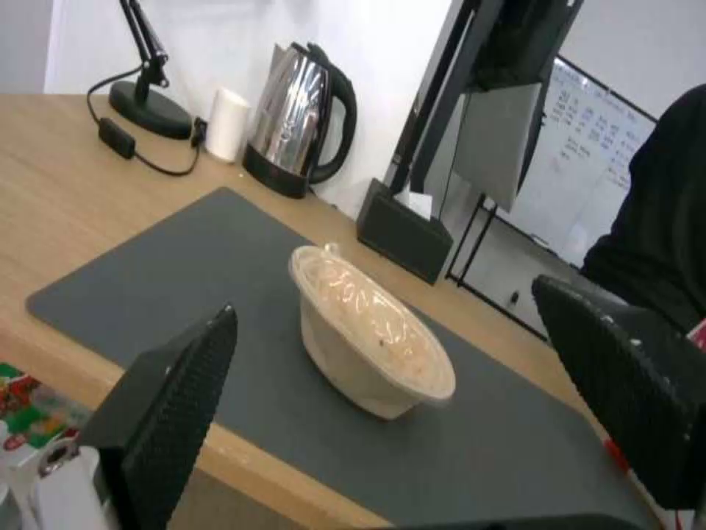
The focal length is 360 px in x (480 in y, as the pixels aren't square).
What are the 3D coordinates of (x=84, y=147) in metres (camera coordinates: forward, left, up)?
(0.481, 0.365, 0.121)

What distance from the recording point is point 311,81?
0.714 meters

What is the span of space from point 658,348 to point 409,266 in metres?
0.751

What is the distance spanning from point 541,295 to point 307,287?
0.849 ft

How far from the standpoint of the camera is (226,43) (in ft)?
2.746

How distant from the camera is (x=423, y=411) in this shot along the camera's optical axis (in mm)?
440

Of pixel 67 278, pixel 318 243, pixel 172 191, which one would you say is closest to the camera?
pixel 67 278

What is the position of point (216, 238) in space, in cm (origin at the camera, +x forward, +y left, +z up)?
(48.1, 18.3, 2.8)

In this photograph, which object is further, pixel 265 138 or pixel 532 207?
pixel 532 207

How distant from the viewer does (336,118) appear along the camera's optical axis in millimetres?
844

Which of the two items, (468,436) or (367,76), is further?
(367,76)

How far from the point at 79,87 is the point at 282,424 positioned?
3.118 ft

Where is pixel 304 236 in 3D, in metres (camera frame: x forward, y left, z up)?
(0.654, 0.088, 0.041)

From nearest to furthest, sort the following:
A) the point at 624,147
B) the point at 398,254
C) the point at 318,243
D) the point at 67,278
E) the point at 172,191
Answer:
the point at 67,278
the point at 172,191
the point at 318,243
the point at 398,254
the point at 624,147

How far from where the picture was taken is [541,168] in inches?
98.19

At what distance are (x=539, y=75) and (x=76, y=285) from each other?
33.79 inches

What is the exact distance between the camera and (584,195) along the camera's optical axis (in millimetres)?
2480

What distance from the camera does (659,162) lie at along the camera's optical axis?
1079 millimetres

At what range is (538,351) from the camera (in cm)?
88.8

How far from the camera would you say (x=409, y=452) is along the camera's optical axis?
36.8cm

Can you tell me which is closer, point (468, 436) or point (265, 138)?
point (468, 436)

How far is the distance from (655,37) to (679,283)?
1.910m

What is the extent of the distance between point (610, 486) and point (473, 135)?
1.709 meters
